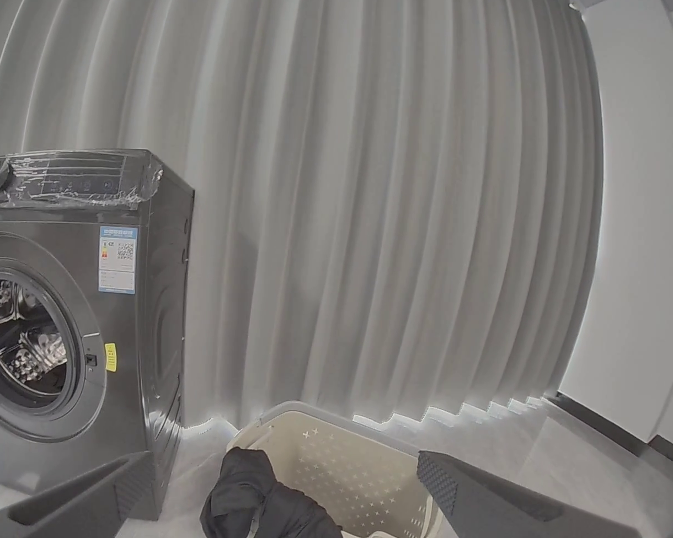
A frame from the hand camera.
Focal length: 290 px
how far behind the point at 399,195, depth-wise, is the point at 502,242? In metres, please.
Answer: 0.22
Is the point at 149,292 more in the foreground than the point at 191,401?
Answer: Yes
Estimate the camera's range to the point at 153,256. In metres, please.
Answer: 0.45
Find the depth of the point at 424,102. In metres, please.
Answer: 1.03
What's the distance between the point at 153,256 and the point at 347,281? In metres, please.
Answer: 0.70
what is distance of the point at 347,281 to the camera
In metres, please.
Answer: 1.04
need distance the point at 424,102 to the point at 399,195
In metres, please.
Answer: 0.40
